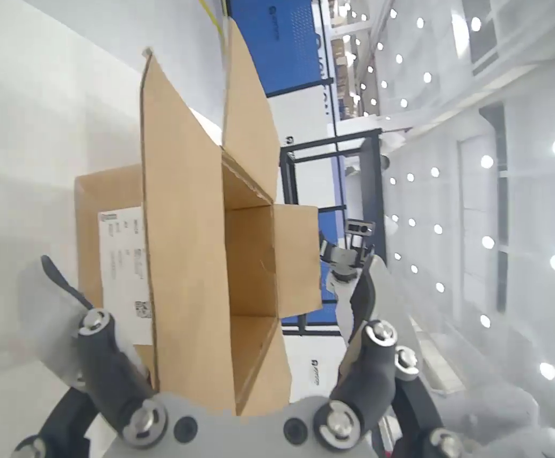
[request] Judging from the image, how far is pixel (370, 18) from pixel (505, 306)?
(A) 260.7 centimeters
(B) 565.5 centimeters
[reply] (B)
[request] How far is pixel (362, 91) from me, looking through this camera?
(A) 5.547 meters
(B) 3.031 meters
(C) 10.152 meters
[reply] (A)
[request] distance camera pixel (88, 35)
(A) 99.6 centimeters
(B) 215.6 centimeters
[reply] (A)
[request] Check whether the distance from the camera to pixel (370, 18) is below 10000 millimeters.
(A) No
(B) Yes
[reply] (B)
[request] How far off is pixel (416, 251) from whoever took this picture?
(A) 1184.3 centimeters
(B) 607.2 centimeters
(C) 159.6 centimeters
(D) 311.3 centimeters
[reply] (B)
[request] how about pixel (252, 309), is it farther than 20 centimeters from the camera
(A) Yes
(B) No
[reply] (A)
